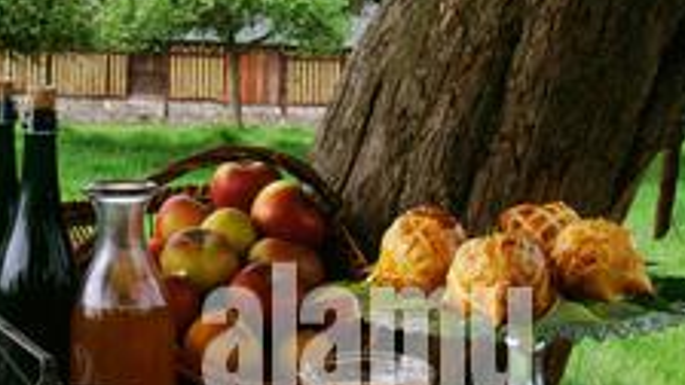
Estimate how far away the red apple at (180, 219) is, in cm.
228.5
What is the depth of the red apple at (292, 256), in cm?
221.1
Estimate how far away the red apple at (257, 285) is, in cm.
209.0
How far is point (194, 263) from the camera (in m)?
2.135
